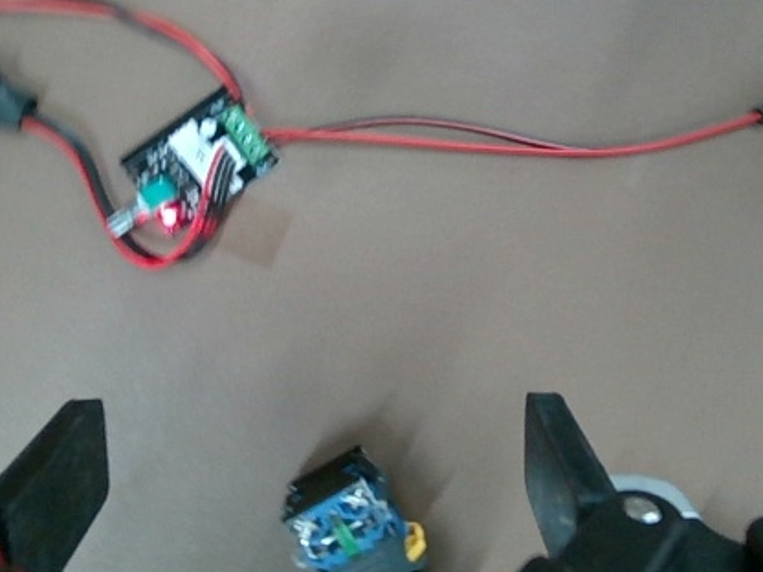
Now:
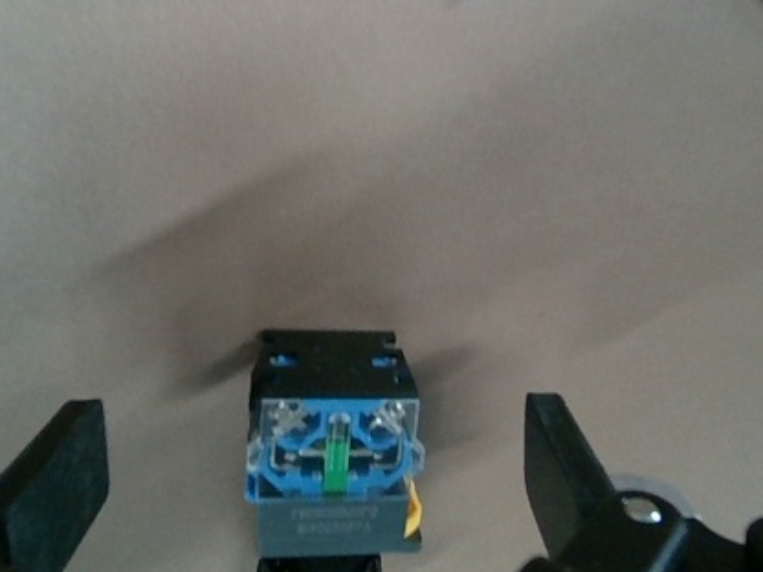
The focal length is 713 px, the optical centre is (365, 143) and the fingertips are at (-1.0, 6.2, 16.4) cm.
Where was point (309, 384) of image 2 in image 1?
[308, 501]
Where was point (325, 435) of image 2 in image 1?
[328, 526]
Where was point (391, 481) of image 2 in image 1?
[381, 532]
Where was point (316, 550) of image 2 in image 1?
out of view
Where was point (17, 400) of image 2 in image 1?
out of view
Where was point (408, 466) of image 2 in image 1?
[382, 519]
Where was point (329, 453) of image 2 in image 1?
[338, 534]
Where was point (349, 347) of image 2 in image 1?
[330, 468]
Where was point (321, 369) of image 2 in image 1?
[316, 490]
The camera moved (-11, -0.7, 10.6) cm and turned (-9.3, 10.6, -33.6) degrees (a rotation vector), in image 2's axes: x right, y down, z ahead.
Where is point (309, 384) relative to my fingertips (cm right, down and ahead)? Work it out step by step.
Match in image 1: (308, 501)
Lens distortion: small
Without the rotation = (308, 501) rotated by (9.3, -10.6, 33.6) degrees = (28, 261)
Disparity in x = 28 - 309 = -281 px
Pixels from centre = 28 - 365 = -337 px
Depth = (focal length × move right - pixels from centre × move ahead) / disparity = (713 × (-11) - (-337) × 10.6) / (-281) = (-7843 - (-3572.2)) / (-281) = -4270.8 / (-281) = 15.2 cm
Right of the camera = (x - centre x) × depth / focal length = (309 - 365) × 15.2 / 713 = -1.2 cm
Down from the camera = (y - centre y) × depth / focal length = (384 - 143) × 15.2 / 713 = 5.1 cm
From the fingertips = (right, down, depth) - fingertips = (-1.2, 5.1, 15.2) - (-1.0, 6.2, 16.4) = (-0.2, -1.1, -1.2) cm
Between the fingers? maybe
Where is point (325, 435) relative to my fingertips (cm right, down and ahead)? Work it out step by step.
Match in image 1: (328, 526)
Lens distortion: small
Without the rotation = (328, 526) rotated by (9.3, -10.6, 33.6) degrees = (33, 290)
Disparity in x = 33 - 325 = -292 px
Pixels from centre = 33 - 365 = -332 px
Depth = (focal length × move right - pixels from centre × move ahead) / disparity = (713 × (-11) - (-332) × 10.6) / (-292) = (-7843 - (-3519.2)) / (-292) = -4323.8 / (-292) = 14.8 cm
Right of the camera = (x - centre x) × depth / focal length = (325 - 365) × 14.8 / 713 = -0.8 cm
Down from the camera = (y - centre y) × depth / focal length = (435 - 143) × 14.8 / 713 = 6.1 cm
From the fingertips = (right, down, depth) - fingertips = (-0.8, 6.1, 14.8) - (-1.0, 6.2, 16.4) = (0.2, -0.1, -1.6) cm
Between the fingers? yes
